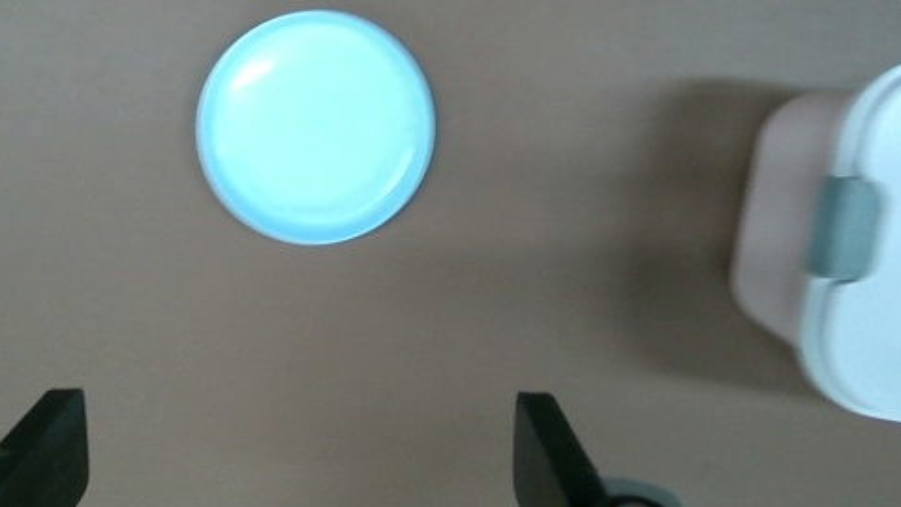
**Question:** what sideways move puts the gripper in line with the grey clip at (851, 230) in cm? Number only. Positive means left.
**Answer:** -32.6

**Question:** is it lined up with the light blue plate at (316, 126) within 3 cm or not
(Y/N)
**Answer:** N

**Question:** For this image, determine the depth of the grey clip at (851, 230). [cm] Number only.
**Answer:** 45.0

**Question:** What's the camera's distance to the light blue plate at (316, 126) in cm? Number only.
**Answer:** 59.3

